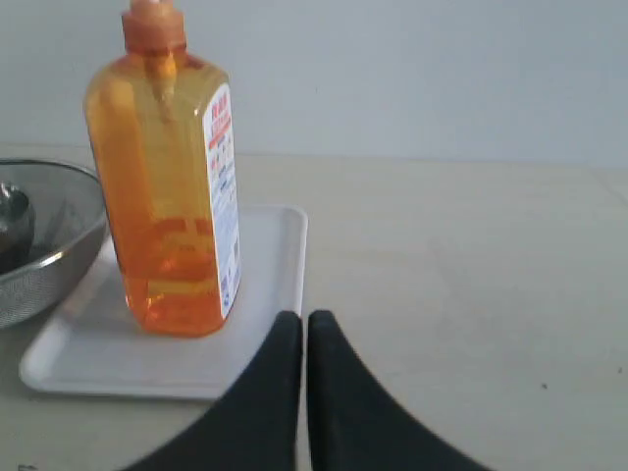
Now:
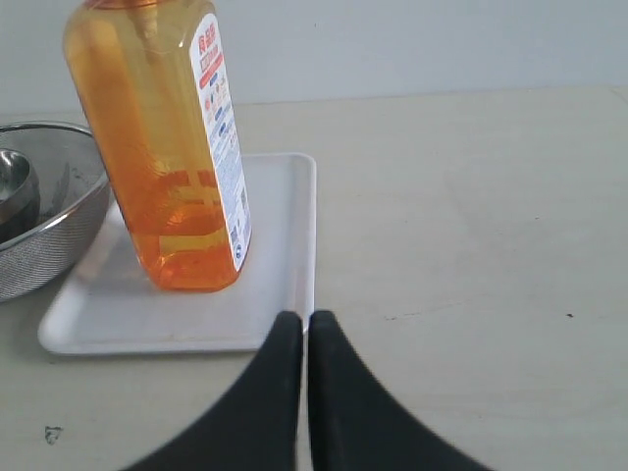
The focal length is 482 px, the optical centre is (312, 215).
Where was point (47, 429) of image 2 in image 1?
[20, 467]
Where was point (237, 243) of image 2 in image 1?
[226, 292]
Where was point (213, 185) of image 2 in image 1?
[209, 236]
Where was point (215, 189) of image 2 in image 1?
[211, 239]
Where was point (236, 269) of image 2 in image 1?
[223, 317]
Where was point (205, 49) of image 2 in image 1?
[217, 115]
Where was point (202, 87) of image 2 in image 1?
[210, 149]
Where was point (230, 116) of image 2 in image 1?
[231, 173]
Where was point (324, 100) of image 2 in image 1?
[317, 156]
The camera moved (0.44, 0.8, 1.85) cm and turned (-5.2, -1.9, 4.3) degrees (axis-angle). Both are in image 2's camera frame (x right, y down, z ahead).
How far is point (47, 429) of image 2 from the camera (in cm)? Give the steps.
In image 1: (20, 467)
Lens distortion: small
Without the rotation = (20, 467) rotated by (5.2, 1.9, -4.3) degrees = (70, 429)
Parallax in x = 70 - 47 = 23 px
Pixels from centre = 70 - 312 = -242 px
Depth = (focal length * move right - pixels from centre * move ahead) / parallax = (482 * 0.44 - (-242) * 1.85) / 23 = (212.08 - (-447.7)) / 23 = 659.78 / 23 = 28.7 cm
